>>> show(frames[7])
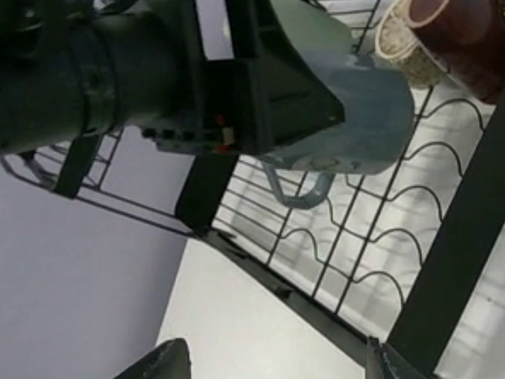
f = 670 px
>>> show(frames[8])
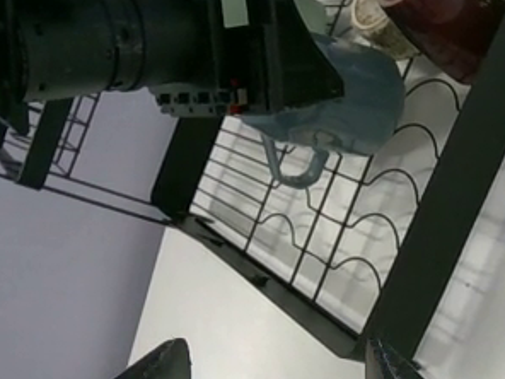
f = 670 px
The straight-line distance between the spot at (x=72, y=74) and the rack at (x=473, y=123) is 9.0 in.
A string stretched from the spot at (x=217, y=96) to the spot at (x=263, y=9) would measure 2.1 in.
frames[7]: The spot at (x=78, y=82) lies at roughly 12.7 in from the camera.
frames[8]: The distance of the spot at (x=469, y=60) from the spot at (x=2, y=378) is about 25.9 in.
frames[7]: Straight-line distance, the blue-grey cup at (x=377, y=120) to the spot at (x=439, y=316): 5.2 in.
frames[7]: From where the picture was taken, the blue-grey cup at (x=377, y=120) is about 17.1 in away.
